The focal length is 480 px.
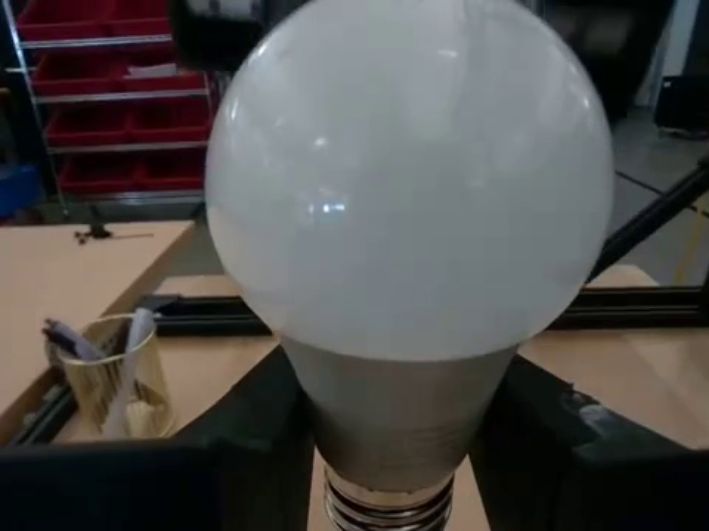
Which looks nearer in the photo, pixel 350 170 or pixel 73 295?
pixel 350 170

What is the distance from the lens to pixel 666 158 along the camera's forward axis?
4.61 m

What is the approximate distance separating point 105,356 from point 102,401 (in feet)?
0.13

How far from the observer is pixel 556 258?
0.181ft

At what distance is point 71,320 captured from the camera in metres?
0.64

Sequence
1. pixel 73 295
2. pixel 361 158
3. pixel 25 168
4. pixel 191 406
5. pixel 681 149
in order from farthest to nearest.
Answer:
pixel 681 149 → pixel 25 168 → pixel 73 295 → pixel 191 406 → pixel 361 158

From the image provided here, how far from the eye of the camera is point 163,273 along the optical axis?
0.85 metres

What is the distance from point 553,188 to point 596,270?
56.9 centimetres

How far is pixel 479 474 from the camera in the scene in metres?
0.09

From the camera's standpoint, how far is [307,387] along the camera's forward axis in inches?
2.91

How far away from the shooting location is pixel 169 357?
0.56 metres

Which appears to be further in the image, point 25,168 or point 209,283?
point 25,168

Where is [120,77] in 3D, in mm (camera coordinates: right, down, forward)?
(-1539, -1237, 3102)

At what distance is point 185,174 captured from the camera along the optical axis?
3397 millimetres

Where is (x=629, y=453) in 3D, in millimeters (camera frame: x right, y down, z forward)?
(32, 22, 56)

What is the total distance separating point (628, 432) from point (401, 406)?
0.098 ft

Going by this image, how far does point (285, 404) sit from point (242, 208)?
0.099 feet

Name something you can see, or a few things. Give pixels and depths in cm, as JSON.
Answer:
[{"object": "white lightbulb", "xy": [409, 176], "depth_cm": 5.0}]
